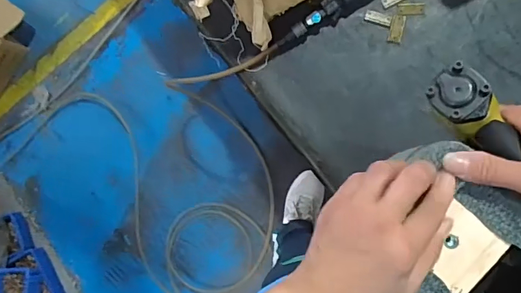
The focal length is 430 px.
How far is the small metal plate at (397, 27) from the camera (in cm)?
83.5
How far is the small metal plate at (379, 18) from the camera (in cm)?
84.1
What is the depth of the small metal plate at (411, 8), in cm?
82.5
